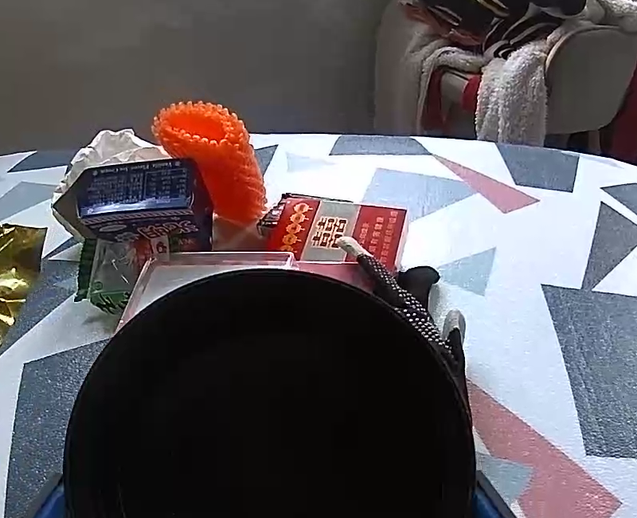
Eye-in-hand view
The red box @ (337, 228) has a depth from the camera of 13 inches.
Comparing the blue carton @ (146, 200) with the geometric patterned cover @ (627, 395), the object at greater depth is the blue carton.
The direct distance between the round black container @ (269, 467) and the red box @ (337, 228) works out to 9 inches.
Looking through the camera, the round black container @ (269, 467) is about 5 inches away.
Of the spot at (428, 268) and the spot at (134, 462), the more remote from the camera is the spot at (428, 268).
